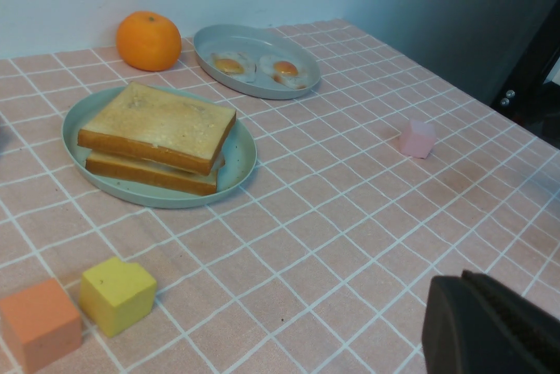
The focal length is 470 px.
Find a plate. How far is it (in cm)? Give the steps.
Pixel: (221, 38)
Edge pixels: (194, 36), (313, 86)
Apparent size = √((313 − 194)² + (86 − 36)²) = 129 px
Real size ≈ 18.1 cm
Depth = focal length × real size ÷ apparent size = 470 × 18.1 ÷ 129 = 65.9 cm
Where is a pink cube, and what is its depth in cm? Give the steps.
Pixel: (417, 138)
Edge pixels: (400, 135), (434, 143)
Apparent size = √((434 − 400)² + (143 − 135)²) = 35 px
Real size ≈ 4.4 cm
Depth = focal length × real size ÷ apparent size = 470 × 4.4 ÷ 35 = 59.1 cm
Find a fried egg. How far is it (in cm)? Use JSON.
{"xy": [232, 63], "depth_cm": 65.4}
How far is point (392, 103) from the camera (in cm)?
71.4
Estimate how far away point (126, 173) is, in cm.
42.4
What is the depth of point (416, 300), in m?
0.422
